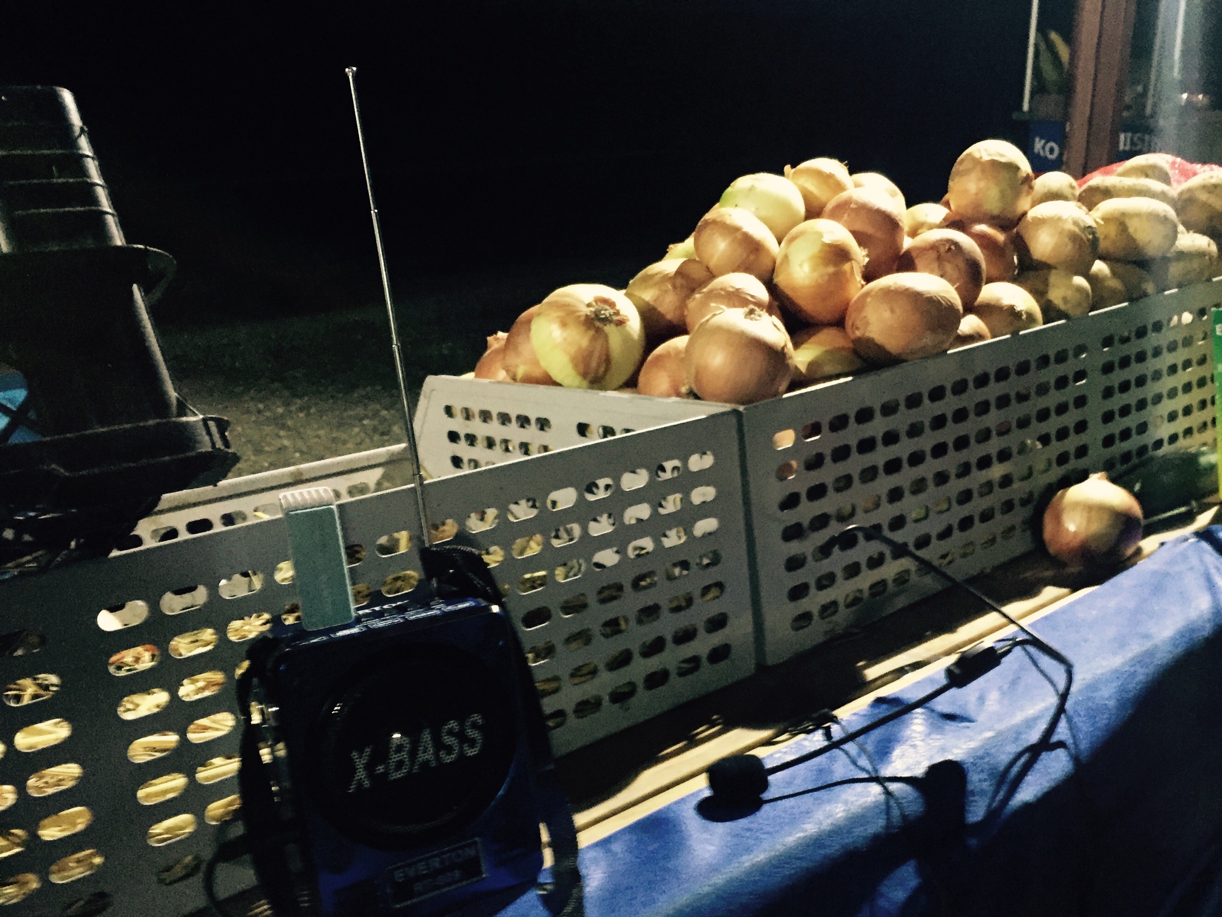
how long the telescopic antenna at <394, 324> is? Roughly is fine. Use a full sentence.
The real-world length of the telescopic antenna at <394, 324> comes to approximately 23 cm.
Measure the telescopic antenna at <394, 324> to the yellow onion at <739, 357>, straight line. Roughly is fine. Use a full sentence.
Taking depth into account, the telescopic antenna at <394, 324> and the yellow onion at <739, 357> are 26 cm apart.
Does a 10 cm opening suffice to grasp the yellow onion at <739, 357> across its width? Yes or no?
yes
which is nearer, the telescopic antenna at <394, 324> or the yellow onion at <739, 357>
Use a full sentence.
Of the telescopic antenna at <394, 324> and the yellow onion at <739, 357>, the camera is closer to the telescopic antenna.
